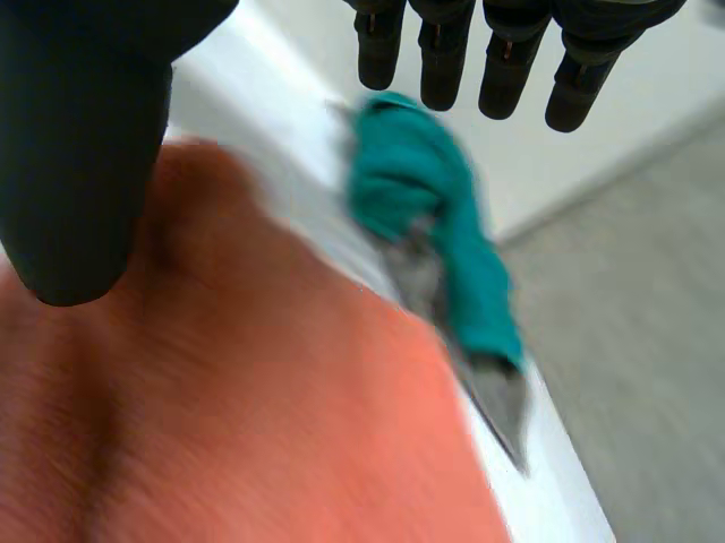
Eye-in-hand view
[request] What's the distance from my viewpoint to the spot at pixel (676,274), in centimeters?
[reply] 66.9
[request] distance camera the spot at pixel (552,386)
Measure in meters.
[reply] 0.707
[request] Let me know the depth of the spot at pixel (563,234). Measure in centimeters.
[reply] 83.4
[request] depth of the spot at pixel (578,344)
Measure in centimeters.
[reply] 71.4
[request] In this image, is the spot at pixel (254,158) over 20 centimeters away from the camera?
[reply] yes
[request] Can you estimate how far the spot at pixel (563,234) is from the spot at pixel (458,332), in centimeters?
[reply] 54.6
